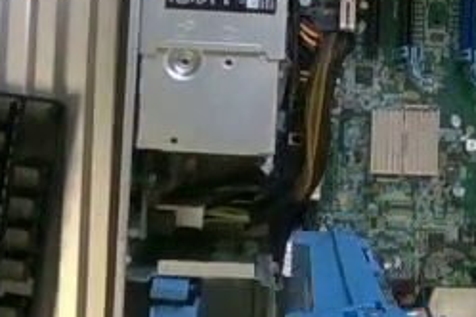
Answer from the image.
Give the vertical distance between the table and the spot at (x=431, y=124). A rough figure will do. 23 mm
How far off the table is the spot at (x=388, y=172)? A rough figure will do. 25 mm
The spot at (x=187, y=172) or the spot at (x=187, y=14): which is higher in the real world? The spot at (x=187, y=14)
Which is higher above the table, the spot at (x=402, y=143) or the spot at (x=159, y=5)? The spot at (x=159, y=5)
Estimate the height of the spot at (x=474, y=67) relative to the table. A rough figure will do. 30 mm
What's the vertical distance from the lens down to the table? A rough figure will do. 505 mm
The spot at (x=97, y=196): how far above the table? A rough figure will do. 0 mm
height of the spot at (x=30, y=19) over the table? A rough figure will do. 0 mm
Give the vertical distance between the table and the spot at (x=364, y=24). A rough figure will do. 17 mm
